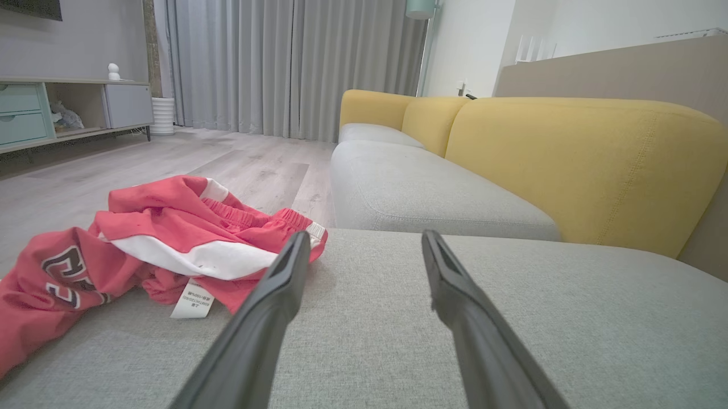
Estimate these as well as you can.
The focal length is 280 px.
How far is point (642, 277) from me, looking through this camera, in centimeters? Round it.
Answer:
about 41cm
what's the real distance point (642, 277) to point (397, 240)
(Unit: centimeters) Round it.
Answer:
about 38cm
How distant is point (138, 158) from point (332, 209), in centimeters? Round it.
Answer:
about 157cm
